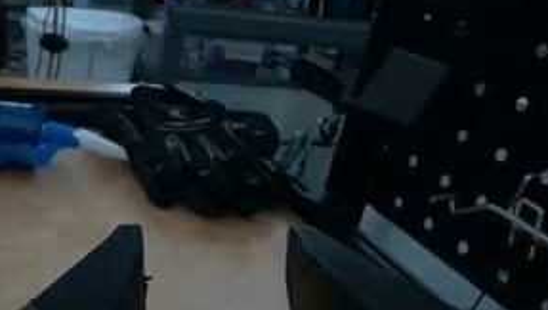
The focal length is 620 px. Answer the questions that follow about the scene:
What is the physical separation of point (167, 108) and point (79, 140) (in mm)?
117

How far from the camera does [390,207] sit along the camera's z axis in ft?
1.554

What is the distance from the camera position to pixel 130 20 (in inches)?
90.14

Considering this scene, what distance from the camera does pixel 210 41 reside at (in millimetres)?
2352

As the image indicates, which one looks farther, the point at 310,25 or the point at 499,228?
the point at 310,25

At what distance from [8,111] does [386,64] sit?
1.012ft

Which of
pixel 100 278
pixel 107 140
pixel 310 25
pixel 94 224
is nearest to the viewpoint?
pixel 100 278

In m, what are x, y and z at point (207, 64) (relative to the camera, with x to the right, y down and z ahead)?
(-0.266, -0.355, 2.407)

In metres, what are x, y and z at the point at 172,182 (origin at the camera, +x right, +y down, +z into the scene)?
(-0.085, 0.023, 0.508)

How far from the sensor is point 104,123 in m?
0.606

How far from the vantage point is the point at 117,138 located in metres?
0.572

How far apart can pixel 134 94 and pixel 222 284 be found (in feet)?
0.953

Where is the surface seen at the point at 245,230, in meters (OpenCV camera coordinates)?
(-0.025, 0.061, 0.507)

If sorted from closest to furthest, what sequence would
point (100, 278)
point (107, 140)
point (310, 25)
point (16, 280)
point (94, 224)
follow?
1. point (100, 278)
2. point (16, 280)
3. point (94, 224)
4. point (107, 140)
5. point (310, 25)

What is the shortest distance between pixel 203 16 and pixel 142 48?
27.2 cm

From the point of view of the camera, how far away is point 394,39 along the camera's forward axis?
476mm

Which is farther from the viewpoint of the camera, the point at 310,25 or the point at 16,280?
the point at 310,25

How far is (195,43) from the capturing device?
2326 millimetres

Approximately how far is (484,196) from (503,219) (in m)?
0.019

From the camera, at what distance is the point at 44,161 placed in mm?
508

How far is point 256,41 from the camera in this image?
95.23 inches

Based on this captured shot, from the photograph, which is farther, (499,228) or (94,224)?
(94,224)

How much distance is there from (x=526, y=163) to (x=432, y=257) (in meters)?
0.092
